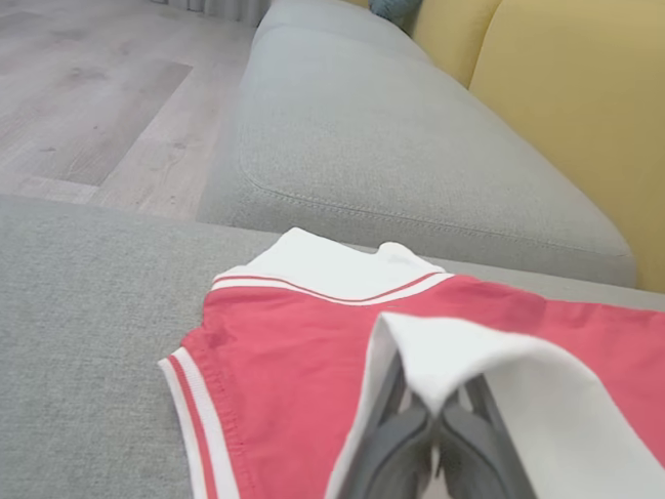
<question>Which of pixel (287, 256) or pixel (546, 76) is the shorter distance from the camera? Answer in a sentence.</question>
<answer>Checking pixel (287, 256) against pixel (546, 76), the one with less depth is pixel (287, 256).</answer>
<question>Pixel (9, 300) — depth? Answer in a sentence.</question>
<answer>Seen from the camera, pixel (9, 300) lies at a depth of 26.6 centimetres.</answer>
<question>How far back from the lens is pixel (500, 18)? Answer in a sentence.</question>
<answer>The scene depth at pixel (500, 18) is 138.2 centimetres.</answer>
